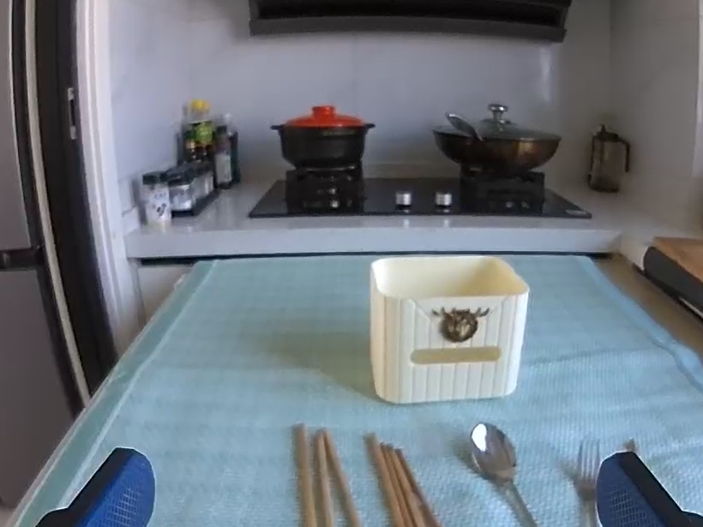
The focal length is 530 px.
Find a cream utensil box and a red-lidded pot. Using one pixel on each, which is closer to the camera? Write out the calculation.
Cream utensil box: pixel (445, 314), depth ≈ 52.1 cm
Red-lidded pot: pixel (321, 140), depth ≈ 116.1 cm
Compare the depths: 52.1 < 116.1
Closer: cream utensil box
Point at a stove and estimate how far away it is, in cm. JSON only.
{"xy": [340, 191], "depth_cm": 121.4}
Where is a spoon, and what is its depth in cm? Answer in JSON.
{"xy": [493, 450], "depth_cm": 46.1}
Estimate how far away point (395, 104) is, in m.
1.447
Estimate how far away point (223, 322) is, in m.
0.749
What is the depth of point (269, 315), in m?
0.770
